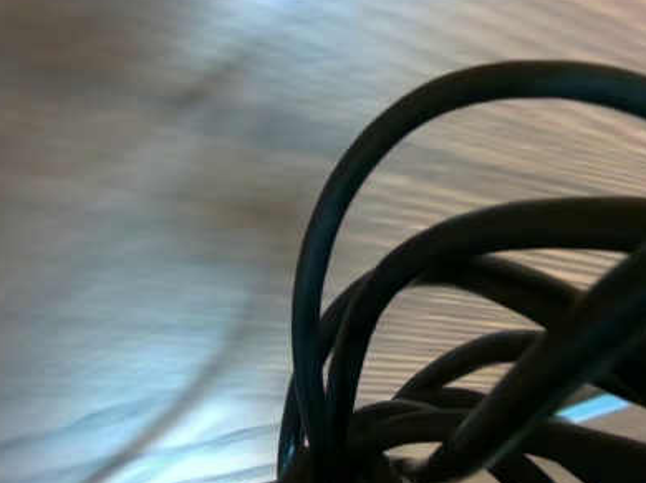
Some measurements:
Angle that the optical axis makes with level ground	65 degrees
